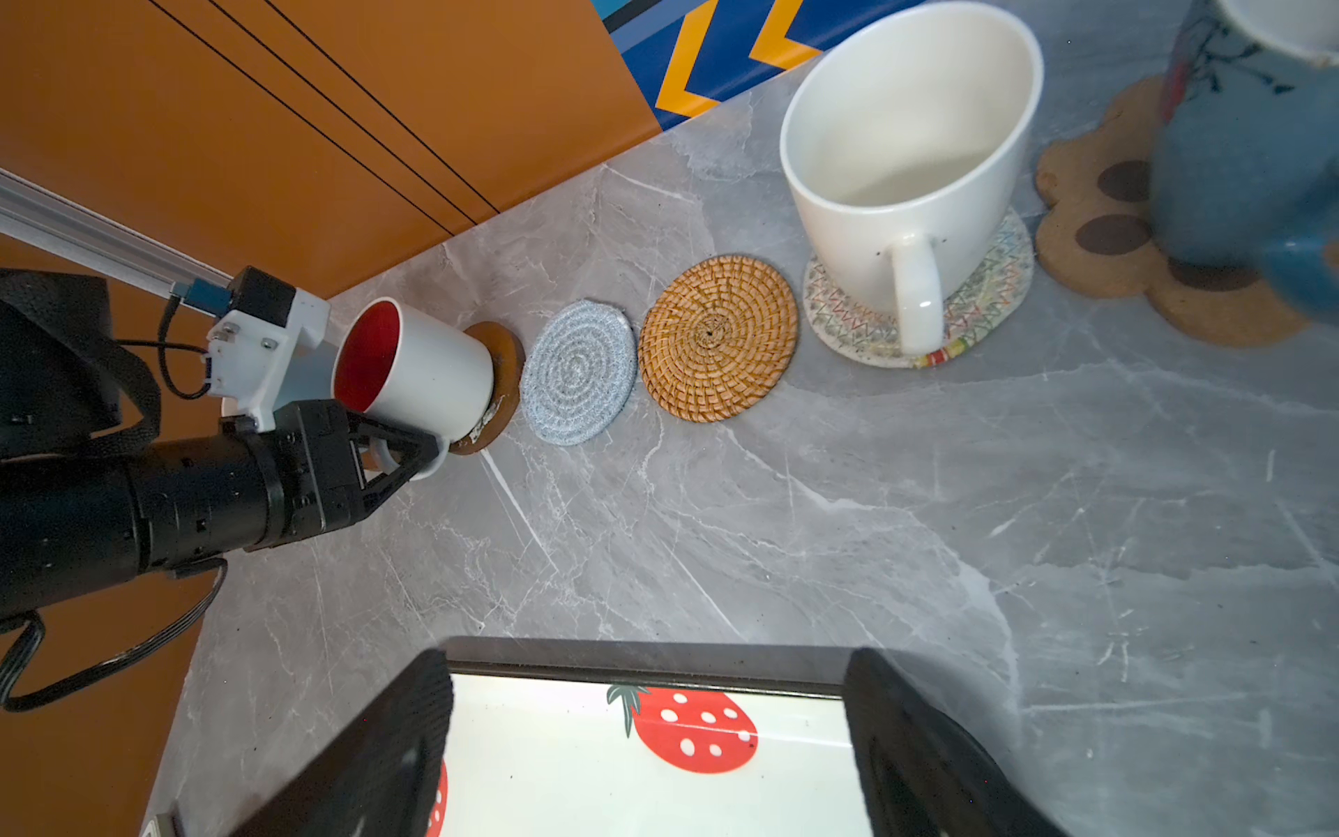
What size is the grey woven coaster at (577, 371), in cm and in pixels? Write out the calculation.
Actual span ≈ 10.5 cm
Opposite edges: (546, 442), (613, 306)
Apparent span = sqrt((613 - 546)^2 + (442 - 306)^2) = 152 px
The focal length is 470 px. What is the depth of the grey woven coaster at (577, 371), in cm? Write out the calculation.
Depth = focal length * actual span / apparent span = 470 * 10.5 / 152 = 32.5 cm
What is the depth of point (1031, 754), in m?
0.177
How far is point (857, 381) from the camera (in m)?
0.251
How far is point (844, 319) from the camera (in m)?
0.258
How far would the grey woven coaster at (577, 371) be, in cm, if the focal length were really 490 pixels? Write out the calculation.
Depth = focal length * actual span / apparent span = 490 * 10.5 / 152 = 33.8 cm
